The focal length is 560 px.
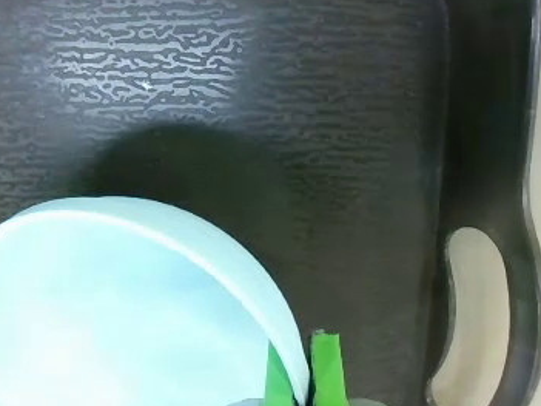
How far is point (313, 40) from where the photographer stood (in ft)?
0.52

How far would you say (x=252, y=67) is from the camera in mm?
162

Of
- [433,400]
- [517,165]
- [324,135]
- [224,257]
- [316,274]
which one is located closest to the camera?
[224,257]

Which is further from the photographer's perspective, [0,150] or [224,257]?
[0,150]

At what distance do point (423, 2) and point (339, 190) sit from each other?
0.06 m

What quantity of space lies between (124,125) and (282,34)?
0.06m

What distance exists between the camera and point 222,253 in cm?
12.8

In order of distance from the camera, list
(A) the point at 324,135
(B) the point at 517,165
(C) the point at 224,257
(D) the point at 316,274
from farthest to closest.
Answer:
(D) the point at 316,274 > (A) the point at 324,135 > (B) the point at 517,165 > (C) the point at 224,257

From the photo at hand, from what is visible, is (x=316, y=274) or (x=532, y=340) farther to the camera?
(x=316, y=274)

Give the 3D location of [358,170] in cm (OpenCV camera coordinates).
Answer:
(2.8, -1.0, 17.5)

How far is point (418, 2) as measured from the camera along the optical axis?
0.501 ft

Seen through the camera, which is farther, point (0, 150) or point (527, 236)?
point (0, 150)

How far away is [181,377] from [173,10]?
111 millimetres

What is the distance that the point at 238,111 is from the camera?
16.7cm

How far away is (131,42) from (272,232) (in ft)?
0.25

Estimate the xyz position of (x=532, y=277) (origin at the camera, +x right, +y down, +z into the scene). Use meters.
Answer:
(0.078, 0.022, 0.155)

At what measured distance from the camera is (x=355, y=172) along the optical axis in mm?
176

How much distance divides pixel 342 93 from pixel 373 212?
4.1 centimetres

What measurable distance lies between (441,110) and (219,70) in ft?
0.23

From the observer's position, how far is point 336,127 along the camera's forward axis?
16.9 cm

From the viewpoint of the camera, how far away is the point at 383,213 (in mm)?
182

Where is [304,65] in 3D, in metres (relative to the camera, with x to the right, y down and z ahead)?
(0.010, -0.040, 0.161)

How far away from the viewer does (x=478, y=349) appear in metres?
0.21
